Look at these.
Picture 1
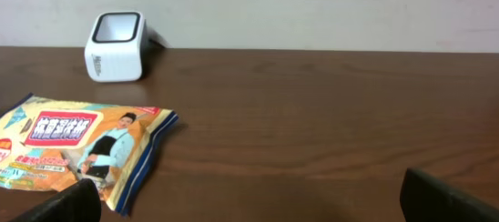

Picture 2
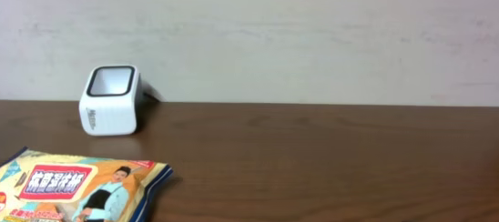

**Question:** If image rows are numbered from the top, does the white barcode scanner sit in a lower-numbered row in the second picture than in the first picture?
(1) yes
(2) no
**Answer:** 2

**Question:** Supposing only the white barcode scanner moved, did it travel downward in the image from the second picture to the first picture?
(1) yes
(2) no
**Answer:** 2

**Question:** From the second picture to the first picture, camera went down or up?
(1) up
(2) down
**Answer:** 2

